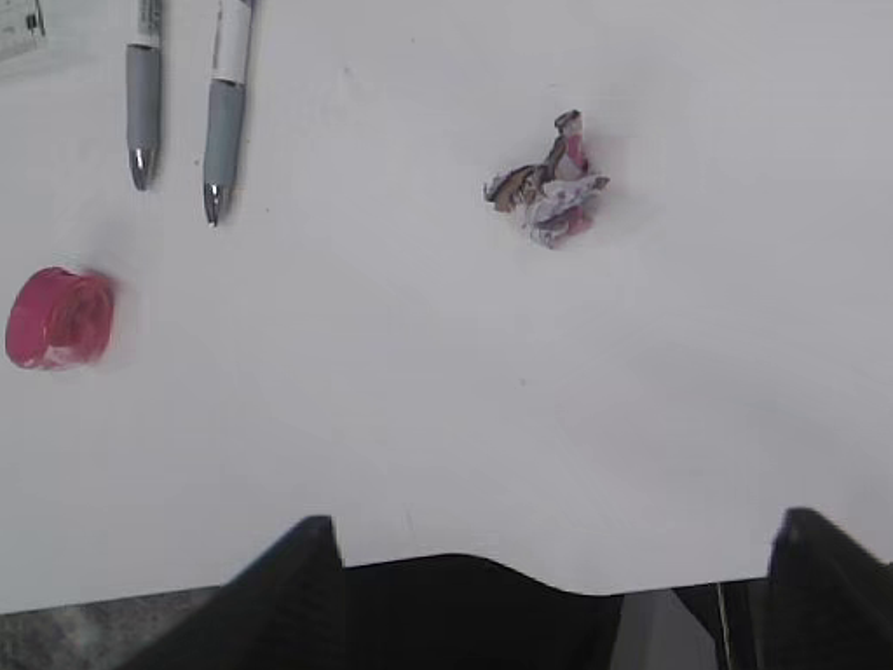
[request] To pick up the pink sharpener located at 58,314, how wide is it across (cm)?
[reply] 3.8 cm
